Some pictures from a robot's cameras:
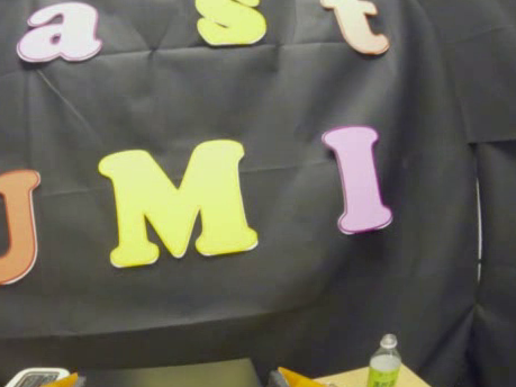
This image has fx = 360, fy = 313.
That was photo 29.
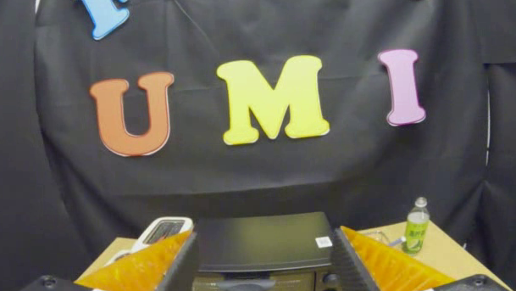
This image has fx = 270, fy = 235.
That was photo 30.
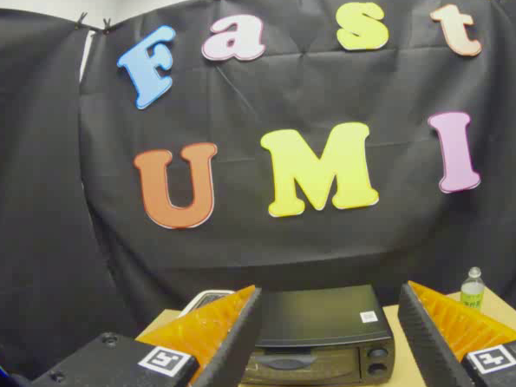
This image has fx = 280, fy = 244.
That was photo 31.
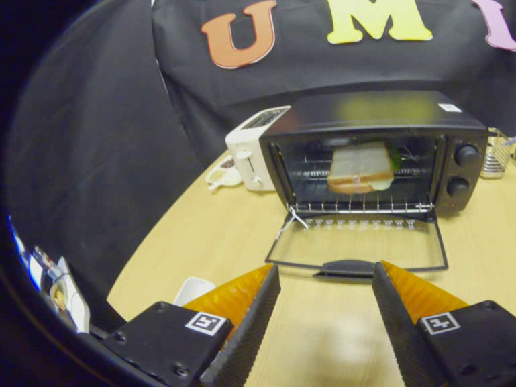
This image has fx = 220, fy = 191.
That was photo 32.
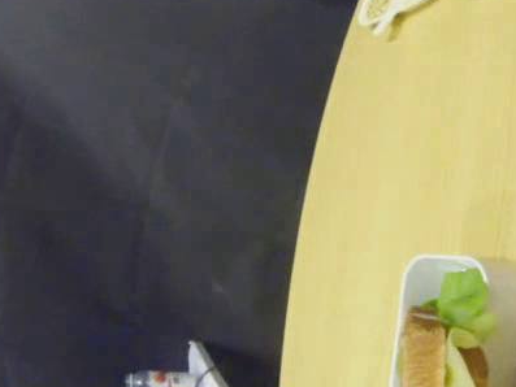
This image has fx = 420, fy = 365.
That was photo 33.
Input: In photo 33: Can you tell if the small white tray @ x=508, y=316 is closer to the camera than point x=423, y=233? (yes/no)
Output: Yes
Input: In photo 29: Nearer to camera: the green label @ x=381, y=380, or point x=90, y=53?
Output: That would be the green label @ x=381, y=380.
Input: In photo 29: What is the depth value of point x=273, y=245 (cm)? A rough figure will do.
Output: The camera is 87 cm from point x=273, y=245.
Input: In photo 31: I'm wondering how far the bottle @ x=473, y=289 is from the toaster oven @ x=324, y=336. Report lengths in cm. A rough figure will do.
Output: Approximately 39 cm.
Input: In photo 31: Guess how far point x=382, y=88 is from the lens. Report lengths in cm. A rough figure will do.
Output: 81 cm.
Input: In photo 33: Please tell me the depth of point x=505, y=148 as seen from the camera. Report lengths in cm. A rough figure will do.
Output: Its depth is about 27 cm.
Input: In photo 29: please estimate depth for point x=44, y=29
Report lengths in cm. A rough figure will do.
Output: 79 cm, roughly.
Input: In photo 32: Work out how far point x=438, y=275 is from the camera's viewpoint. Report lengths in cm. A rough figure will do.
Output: 20 cm or so.
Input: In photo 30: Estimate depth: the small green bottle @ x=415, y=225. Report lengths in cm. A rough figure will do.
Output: About 60 cm from the camera.
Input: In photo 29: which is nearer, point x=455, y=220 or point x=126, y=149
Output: That would be point x=126, y=149.
